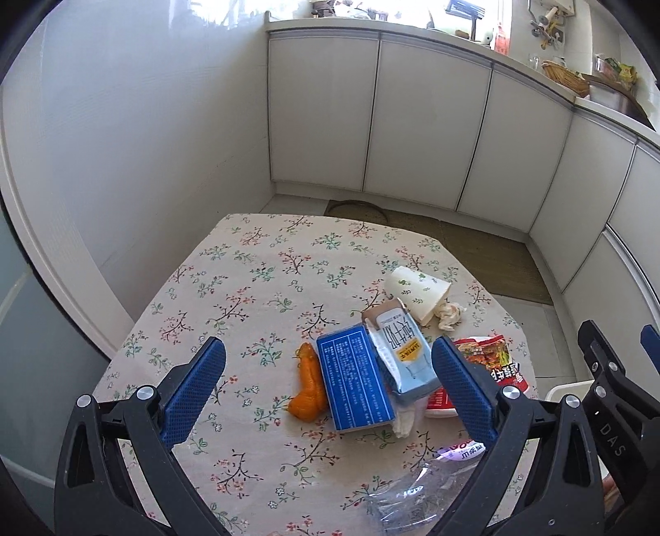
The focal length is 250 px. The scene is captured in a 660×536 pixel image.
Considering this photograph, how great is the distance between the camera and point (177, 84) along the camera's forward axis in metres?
0.373

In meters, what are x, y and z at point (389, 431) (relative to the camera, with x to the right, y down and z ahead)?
(0.064, 0.174, 0.230)

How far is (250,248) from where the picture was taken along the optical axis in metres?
0.421

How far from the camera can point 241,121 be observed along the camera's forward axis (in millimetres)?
685

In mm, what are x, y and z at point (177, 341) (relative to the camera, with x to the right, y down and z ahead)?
(-204, 96, 288)

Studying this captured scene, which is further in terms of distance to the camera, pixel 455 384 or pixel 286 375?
pixel 286 375

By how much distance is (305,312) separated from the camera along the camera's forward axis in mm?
339

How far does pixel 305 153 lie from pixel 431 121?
0.496 meters

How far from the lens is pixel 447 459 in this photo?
173 mm

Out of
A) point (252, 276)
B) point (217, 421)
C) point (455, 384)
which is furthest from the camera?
point (252, 276)

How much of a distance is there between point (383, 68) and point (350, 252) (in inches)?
27.11

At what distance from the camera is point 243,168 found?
0.790 meters

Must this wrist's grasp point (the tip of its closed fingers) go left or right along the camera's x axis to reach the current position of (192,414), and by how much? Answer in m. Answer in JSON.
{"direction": "left", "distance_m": 0.049}

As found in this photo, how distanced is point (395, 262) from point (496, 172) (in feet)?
2.435

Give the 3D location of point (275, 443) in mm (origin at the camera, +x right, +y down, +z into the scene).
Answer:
(-56, 180, 215)

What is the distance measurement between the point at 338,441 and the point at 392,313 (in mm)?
157

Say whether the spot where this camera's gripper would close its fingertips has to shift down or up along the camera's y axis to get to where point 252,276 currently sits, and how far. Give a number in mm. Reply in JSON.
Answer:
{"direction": "up", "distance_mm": 24}

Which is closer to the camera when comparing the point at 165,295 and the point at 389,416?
the point at 389,416

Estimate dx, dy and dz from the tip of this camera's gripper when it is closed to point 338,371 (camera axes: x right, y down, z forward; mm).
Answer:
(9, 66, 108)

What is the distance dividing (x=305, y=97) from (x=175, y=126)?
1.698ft

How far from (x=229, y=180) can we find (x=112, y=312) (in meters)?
0.574

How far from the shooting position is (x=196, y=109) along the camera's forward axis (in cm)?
47.1

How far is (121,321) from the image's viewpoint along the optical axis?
11.34 inches

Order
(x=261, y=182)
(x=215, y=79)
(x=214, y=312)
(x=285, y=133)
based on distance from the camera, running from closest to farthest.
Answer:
(x=214, y=312), (x=215, y=79), (x=285, y=133), (x=261, y=182)

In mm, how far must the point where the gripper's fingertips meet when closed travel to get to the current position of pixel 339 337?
141

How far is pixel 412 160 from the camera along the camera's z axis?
2.776 ft

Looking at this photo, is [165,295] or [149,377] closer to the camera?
[149,377]
